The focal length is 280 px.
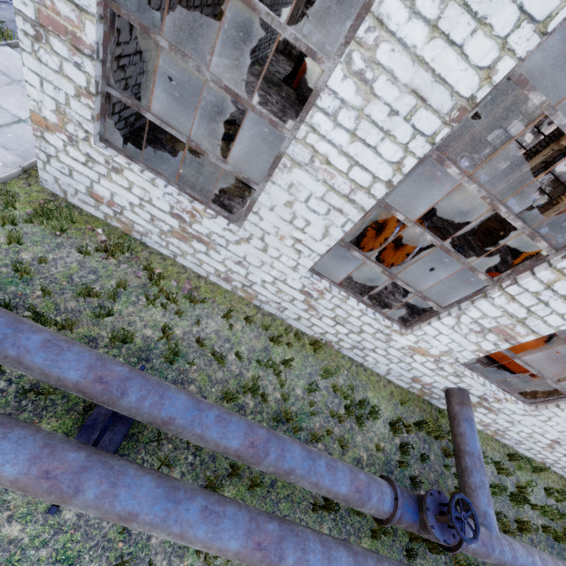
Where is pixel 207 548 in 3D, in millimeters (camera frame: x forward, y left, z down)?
(3439, 919, 3230)

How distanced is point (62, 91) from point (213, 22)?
6331mm

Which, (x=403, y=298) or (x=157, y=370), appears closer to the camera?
(x=157, y=370)

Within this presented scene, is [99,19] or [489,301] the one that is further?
[489,301]

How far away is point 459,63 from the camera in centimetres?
313

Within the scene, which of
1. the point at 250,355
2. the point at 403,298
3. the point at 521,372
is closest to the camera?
the point at 250,355

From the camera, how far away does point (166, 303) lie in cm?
586

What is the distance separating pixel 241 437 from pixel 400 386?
575cm

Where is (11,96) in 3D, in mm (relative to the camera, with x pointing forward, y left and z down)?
(6762, 6498, -4448)

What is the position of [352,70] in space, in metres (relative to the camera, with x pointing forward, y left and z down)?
(3.39, -0.83, -2.55)

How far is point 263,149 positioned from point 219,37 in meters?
6.33

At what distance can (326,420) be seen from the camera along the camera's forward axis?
21.2 ft

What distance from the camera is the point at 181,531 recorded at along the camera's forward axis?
11.0ft

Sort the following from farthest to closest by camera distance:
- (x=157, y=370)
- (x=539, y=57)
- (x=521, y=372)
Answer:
(x=539, y=57) → (x=521, y=372) → (x=157, y=370)

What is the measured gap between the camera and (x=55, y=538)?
11.9 ft

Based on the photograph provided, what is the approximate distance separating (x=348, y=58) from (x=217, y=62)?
12.6 m

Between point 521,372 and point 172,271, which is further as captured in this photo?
point 521,372

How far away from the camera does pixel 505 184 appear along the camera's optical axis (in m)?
19.9

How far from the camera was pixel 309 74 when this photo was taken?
14.3 m

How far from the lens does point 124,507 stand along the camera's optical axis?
126 inches

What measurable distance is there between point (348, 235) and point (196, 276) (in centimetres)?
479

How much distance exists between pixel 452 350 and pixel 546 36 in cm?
565

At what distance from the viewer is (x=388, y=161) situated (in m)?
4.02
